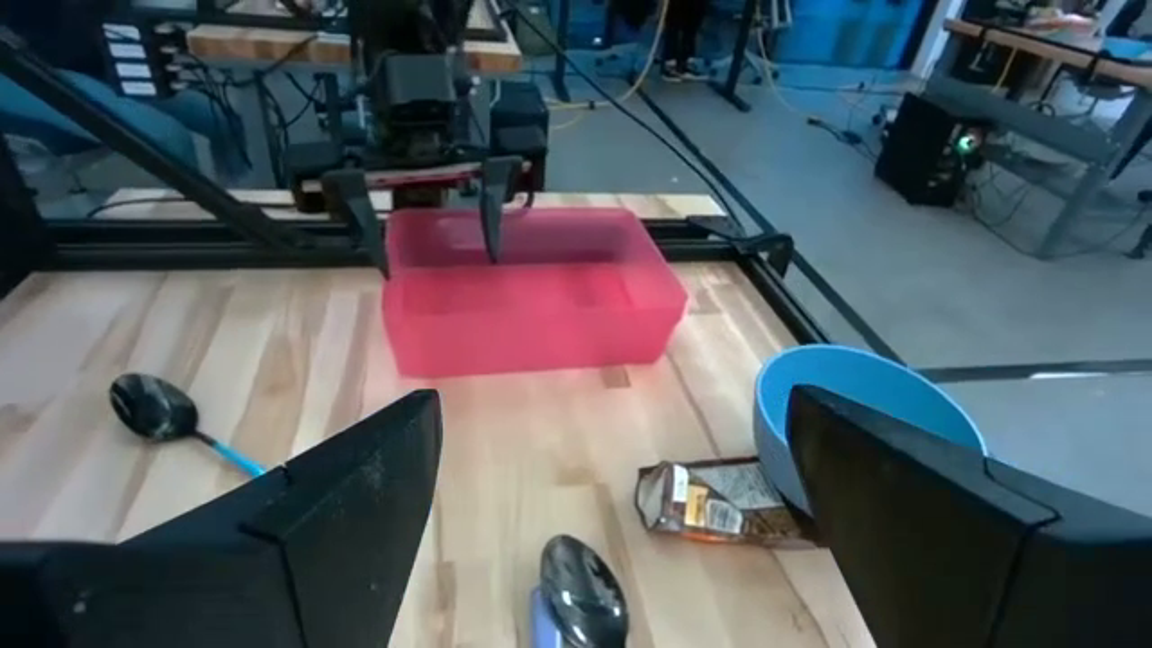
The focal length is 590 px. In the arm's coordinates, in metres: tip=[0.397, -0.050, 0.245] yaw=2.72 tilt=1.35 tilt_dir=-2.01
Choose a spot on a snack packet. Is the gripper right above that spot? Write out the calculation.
Snack packet: pixel (710, 504)
Going straight down, the gripper lands: below the image
Gap right in the image ≈ 0.090 m
Gap up in the image ≈ 0.170 m
Image right, in the arm's axes = (cos(yaw), sin(yaw)) = (cos(2.72), sin(2.72)) = (-0.912, 0.409)
Image up, in the arm's axes = (-sin(yaw), cos(yaw)) = (-0.409, -0.912)
Move = gap right × image right + gap up × image up = 0.090 × (-0.912, 0.409) + 0.170 × (-0.409, -0.912) = (-0.152, -0.118) m
Target = tip + move = (0.397, -0.050) + (-0.152, -0.118) = (0.245, -0.168) m
Distance to move = √((-0.152)² + (-0.118)²) = 0.192 m
Lined up (within 0.02 m)? 0.192 ≥ 0.02, so no
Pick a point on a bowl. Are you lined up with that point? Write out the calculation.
Bowl: pixel (879, 377)
Going straight down, the gripper lands: below the image
Gap right in the image ≈ 0.234 m
Gap up in the image ≈ 0.266 m
Image right, in the arm's axes = (cos(yaw), sin(yaw)) = (cos(2.72), sin(2.72)) = (-0.912, 0.409)
Image up, in the arm's axes = (-sin(yaw), cos(yaw)) = (-0.409, -0.912)
Move = gap right × image right + gap up × image up = 0.234 × (-0.912, 0.409) + 0.266 × (-0.409, -0.912) = (-0.322, -0.147) m
Target = tip + move = (0.397, -0.050) + (-0.322, -0.147) = (0.075, -0.197) m
Distance to move = √((-0.322)² + (-0.147)²) = 0.354 m
Lined up (within 0.02 m)? 0.354 ≥ 0.02, so no
